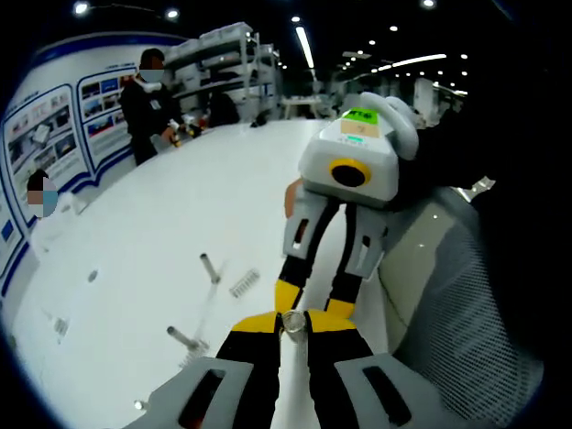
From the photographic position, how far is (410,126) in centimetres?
10.0

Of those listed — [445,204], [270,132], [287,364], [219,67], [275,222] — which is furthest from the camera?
[219,67]

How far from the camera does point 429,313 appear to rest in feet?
0.536

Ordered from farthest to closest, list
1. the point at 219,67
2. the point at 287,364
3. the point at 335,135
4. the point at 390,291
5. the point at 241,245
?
the point at 219,67
the point at 241,245
the point at 390,291
the point at 287,364
the point at 335,135

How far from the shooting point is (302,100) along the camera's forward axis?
15.305 ft

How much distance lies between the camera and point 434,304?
0.163 metres

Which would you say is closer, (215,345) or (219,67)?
(215,345)

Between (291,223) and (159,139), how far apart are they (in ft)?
4.838

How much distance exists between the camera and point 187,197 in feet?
1.686

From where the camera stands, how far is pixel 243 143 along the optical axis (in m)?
0.955

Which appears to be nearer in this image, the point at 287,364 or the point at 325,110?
the point at 287,364

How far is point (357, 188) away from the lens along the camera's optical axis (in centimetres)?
13.2

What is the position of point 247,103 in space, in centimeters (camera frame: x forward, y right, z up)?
(203.0, -45.7, 133.9)

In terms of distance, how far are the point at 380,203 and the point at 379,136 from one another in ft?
0.185

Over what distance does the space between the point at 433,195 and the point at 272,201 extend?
0.344 meters

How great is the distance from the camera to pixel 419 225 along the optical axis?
25.4cm

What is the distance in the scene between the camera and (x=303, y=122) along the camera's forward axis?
1405 millimetres

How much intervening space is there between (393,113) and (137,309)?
0.413m

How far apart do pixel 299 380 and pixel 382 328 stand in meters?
0.124

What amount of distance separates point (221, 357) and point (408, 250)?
0.302 metres

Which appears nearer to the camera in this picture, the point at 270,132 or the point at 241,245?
the point at 241,245

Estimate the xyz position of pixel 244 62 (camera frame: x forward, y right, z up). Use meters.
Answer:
(1.587, -0.450, 1.636)

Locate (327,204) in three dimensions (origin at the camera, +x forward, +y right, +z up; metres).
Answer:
(0.160, 0.035, 0.008)
